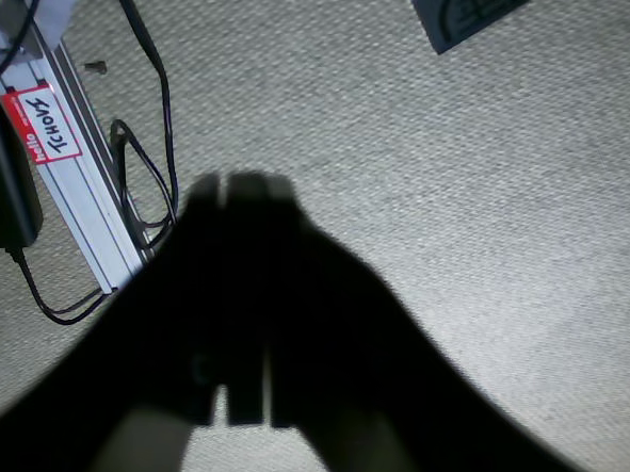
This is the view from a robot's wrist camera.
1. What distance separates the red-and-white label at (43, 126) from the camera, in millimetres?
The camera is 533 millimetres from the red-and-white label at (43, 126).
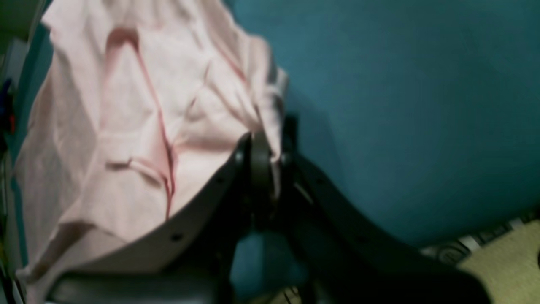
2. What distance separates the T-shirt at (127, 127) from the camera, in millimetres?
The camera is 179 millimetres from the T-shirt at (127, 127).
